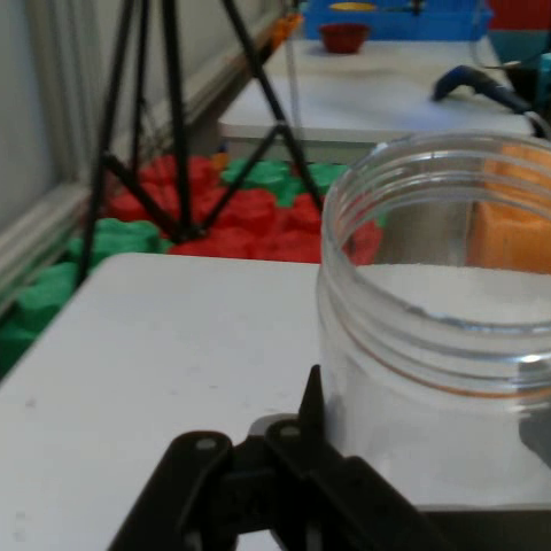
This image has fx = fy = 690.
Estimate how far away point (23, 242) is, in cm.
93.5
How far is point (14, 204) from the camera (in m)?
0.999
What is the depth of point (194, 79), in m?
1.741
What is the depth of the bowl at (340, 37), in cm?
185.5
